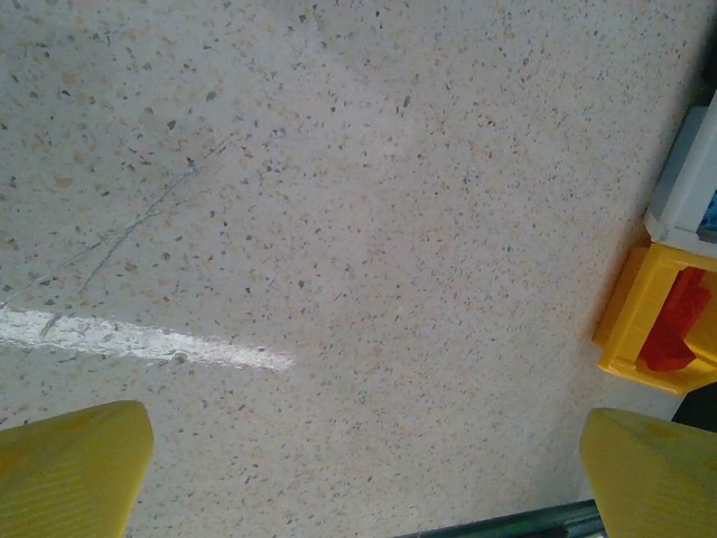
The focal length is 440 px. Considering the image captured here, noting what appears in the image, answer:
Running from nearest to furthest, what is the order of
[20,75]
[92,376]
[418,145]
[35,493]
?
[35,493] → [20,75] → [92,376] → [418,145]

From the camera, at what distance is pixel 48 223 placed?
15.6 cm

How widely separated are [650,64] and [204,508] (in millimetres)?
414

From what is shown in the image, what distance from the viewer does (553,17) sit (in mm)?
245

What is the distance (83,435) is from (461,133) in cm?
22.2

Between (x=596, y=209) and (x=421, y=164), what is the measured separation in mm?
187

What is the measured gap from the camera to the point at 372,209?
22.9 centimetres

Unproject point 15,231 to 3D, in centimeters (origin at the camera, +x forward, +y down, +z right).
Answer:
(15.2, -1.3, -12.1)

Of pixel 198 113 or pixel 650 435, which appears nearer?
pixel 650 435

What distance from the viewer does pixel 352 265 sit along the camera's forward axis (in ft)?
0.773

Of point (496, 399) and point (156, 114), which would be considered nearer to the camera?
point (156, 114)

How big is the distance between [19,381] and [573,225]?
348mm

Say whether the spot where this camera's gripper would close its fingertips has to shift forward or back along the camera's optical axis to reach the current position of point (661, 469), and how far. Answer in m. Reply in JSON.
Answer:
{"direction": "back", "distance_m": 0.024}

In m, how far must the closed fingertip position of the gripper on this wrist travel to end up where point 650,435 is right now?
0.053

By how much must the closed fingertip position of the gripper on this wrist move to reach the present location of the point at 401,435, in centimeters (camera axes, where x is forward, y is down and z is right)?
(22.3, 8.7, 3.0)

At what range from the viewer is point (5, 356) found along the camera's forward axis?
6.49 inches

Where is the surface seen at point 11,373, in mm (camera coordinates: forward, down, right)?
(168, 41, -135)

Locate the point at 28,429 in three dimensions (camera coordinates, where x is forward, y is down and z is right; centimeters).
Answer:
(7.6, 2.8, -5.8)

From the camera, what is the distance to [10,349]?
165mm

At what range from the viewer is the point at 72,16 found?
0.139 metres

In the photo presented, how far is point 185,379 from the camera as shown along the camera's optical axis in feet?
0.684

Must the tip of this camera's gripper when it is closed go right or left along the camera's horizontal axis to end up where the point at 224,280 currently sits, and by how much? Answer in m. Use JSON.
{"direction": "left", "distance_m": 0.063}

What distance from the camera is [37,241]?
0.157m

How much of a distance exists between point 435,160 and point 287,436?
18.0 centimetres

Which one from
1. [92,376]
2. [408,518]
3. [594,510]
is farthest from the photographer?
[594,510]

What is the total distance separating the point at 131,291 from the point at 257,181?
0.230ft
